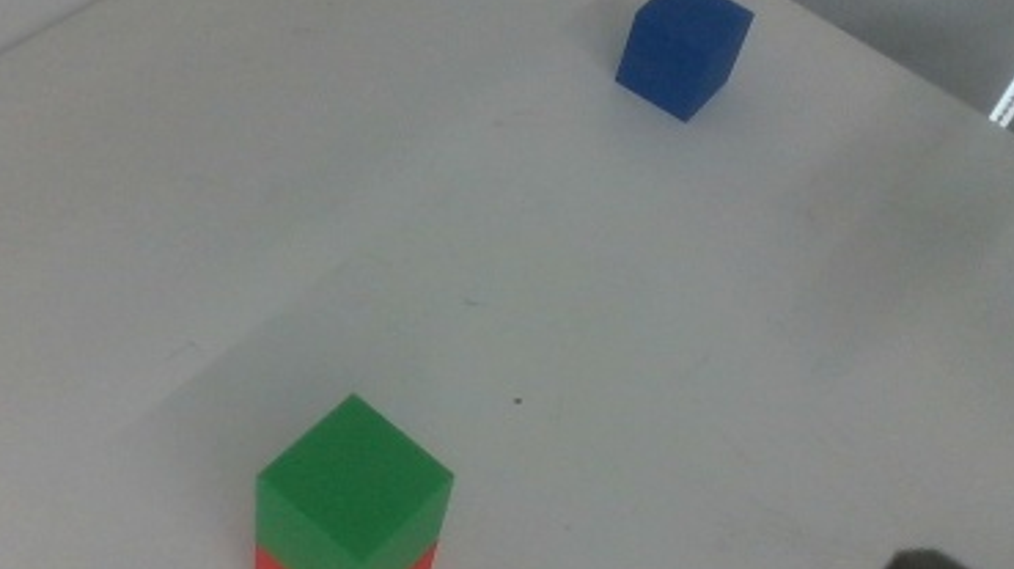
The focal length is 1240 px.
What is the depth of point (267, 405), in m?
0.600
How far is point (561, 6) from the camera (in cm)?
82.6
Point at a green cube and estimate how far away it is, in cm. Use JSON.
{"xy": [353, 493], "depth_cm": 41.8}
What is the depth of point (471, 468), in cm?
58.5
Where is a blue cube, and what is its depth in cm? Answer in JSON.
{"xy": [688, 31], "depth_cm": 71.4}
